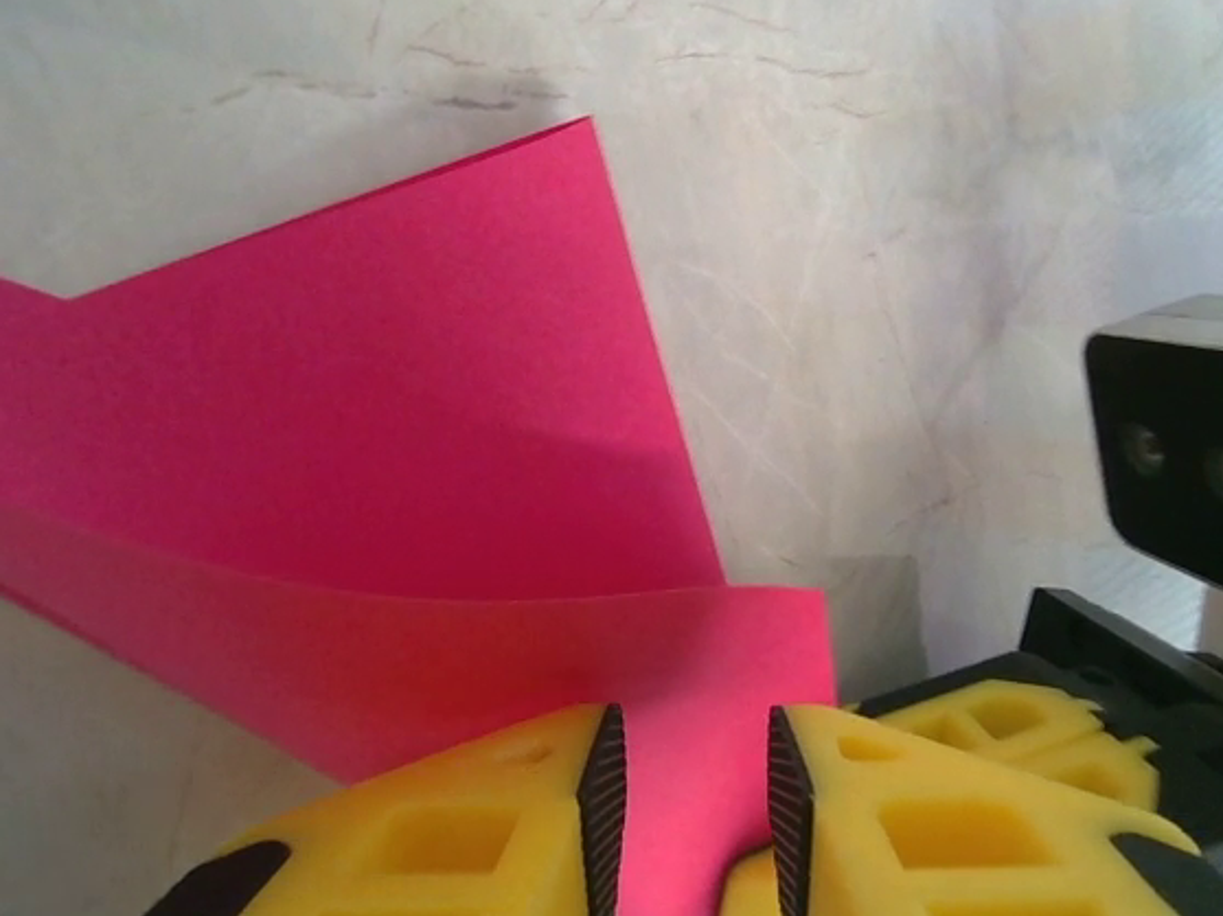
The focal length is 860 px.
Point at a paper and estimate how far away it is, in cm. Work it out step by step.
Location: (397, 393)
Opposite edges: (54, 519), (656, 350)
Apparent size = √((656 - 54)² + (519 - 350)²) = 625 px
Actual size ≈ 6.8 cm
Distance = focal length × actual size / apparent size = 860 × 6.8 / 625 = 9.4 cm
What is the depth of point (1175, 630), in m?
0.321
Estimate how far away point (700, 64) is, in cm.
11.8
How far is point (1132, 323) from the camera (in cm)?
14.6
